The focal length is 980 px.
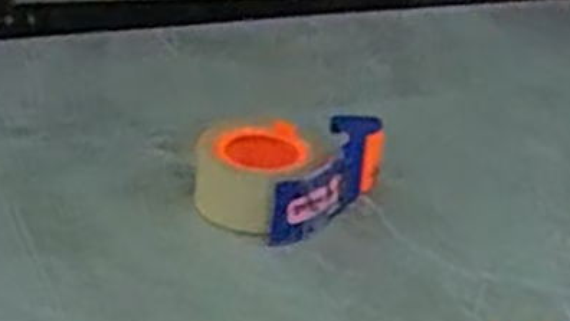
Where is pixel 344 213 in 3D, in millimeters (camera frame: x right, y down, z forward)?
(50, 45, 820)

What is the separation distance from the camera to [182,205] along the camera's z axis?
792 millimetres

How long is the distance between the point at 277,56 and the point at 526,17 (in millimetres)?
321

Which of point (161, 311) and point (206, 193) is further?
point (206, 193)

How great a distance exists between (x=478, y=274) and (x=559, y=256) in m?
0.084

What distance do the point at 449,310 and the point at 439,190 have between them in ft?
0.531

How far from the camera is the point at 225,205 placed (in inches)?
30.45

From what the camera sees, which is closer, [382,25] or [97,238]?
[97,238]

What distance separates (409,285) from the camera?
718mm

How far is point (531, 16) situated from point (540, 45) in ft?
0.258

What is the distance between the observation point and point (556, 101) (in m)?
1.027

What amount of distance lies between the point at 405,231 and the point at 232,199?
0.147 meters

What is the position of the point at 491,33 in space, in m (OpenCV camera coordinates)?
(0.244, -0.150, 1.153)

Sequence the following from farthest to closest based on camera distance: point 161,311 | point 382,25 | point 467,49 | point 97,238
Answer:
point 382,25 → point 467,49 → point 97,238 → point 161,311

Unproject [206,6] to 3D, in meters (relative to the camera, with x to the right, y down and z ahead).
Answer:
(-0.143, -0.280, 1.780)

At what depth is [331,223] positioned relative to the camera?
80.0 cm

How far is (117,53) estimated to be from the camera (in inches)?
45.51

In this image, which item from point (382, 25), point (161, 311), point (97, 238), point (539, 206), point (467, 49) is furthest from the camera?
point (382, 25)

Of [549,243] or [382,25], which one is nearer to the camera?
[549,243]

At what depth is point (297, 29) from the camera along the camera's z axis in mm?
1211

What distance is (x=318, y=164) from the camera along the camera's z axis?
0.766 meters

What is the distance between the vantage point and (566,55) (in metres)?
1.157

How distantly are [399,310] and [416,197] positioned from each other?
17.6cm
